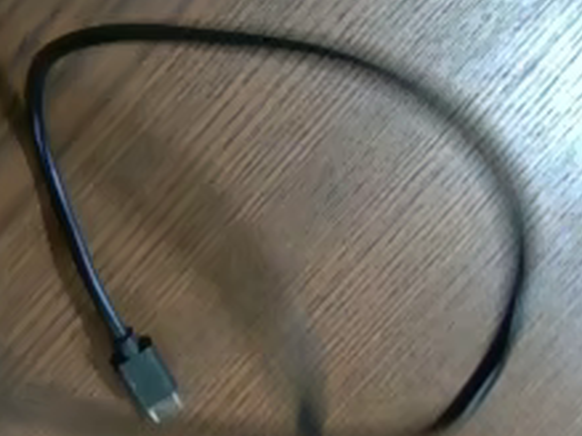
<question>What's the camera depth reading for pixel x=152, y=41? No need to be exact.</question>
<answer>It's 18 cm away.</answer>
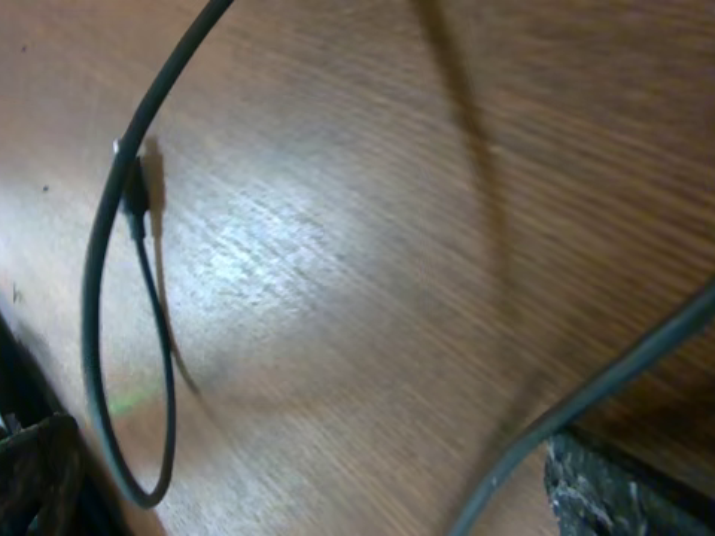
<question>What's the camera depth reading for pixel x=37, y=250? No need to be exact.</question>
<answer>It's 29 cm away.</answer>
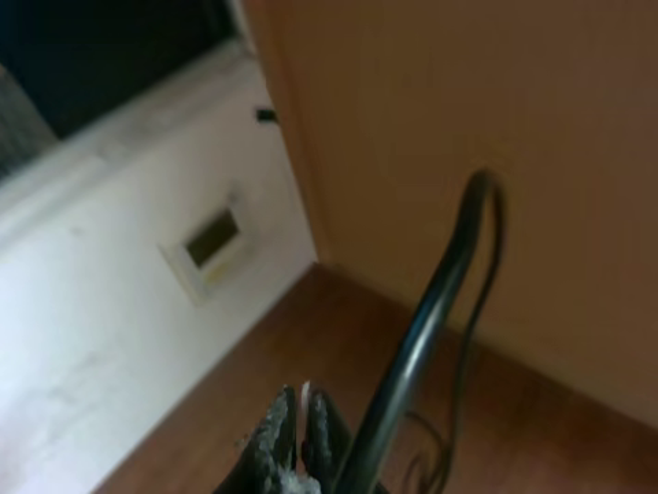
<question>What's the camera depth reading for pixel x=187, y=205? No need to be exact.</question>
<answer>It's 53 cm away.</answer>
